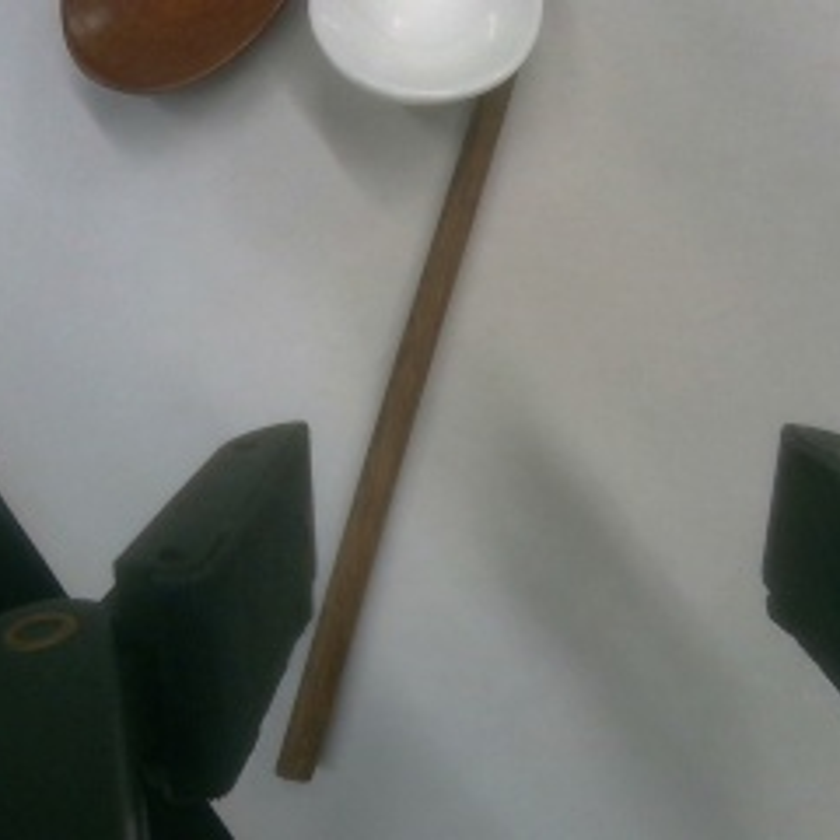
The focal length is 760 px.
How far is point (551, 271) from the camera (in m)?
0.153
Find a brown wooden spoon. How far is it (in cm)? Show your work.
Pixel: (145, 43)
Edge pixels: (68, 47), (246, 47)
Size in pixels = 246 − 68 = 178 px
True size ≈ 3.2 cm
Depth = focal length × true size ÷ size in pixels = 760 × 3.2 ÷ 178 = 13.7 cm
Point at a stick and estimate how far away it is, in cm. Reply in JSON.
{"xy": [463, 190], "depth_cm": 15.2}
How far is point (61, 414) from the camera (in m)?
0.148
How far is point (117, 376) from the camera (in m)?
0.149
